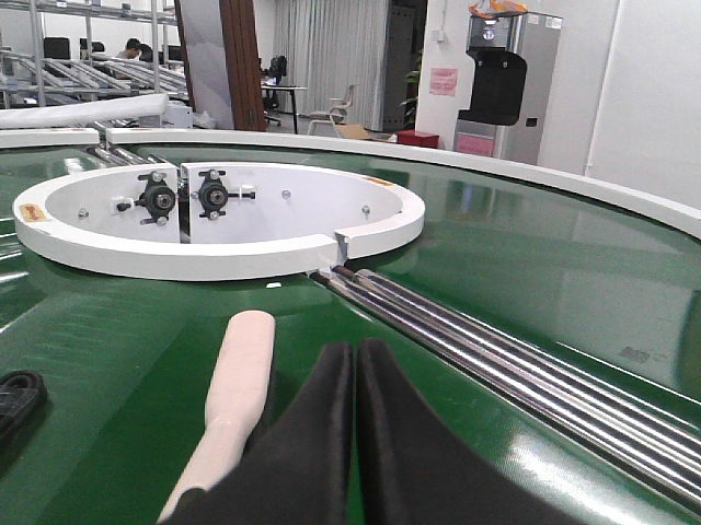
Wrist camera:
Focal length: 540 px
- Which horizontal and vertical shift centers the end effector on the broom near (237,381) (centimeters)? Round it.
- left 7 centimeters, down 14 centimeters
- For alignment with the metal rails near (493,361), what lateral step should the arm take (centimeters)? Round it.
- right 14 centimeters
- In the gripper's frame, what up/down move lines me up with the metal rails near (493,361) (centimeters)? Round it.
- down 21 centimeters
